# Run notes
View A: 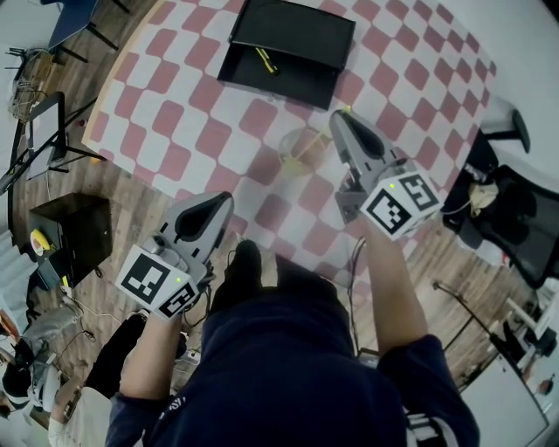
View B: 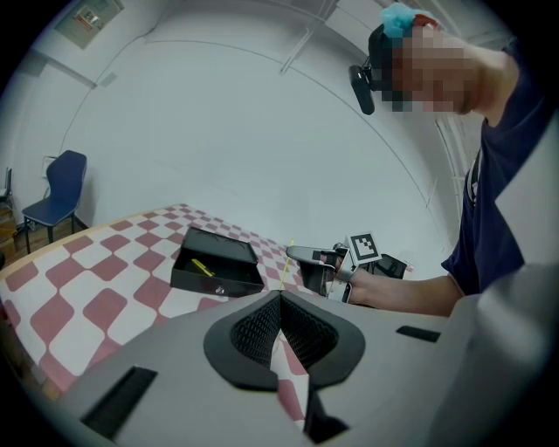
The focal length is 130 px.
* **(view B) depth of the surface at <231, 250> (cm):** 43
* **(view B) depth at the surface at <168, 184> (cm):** 77
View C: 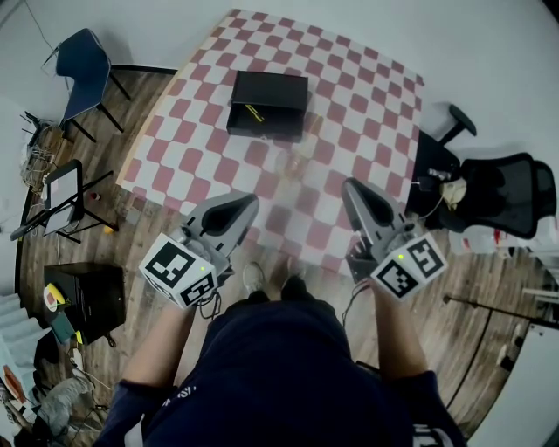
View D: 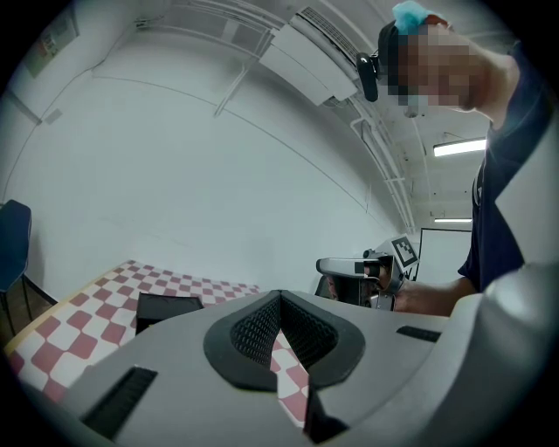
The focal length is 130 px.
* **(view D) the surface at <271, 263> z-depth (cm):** 116
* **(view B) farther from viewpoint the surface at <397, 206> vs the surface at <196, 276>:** surface at <397, 206>
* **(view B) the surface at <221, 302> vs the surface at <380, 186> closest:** surface at <221, 302>
